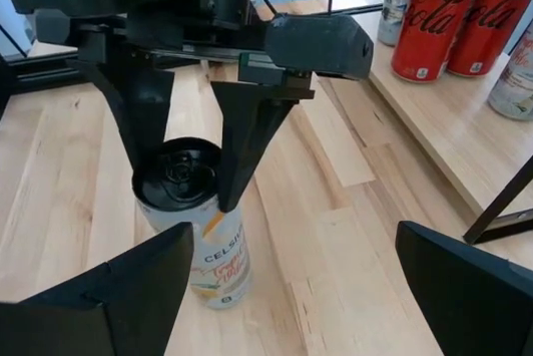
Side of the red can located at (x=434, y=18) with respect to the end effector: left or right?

right

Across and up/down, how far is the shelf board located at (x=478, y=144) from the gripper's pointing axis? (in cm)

21.3 cm to the right and 3.2 cm down

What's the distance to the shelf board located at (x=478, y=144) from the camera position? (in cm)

34.1 cm

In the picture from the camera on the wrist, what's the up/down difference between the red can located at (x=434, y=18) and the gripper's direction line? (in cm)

9.4 cm up

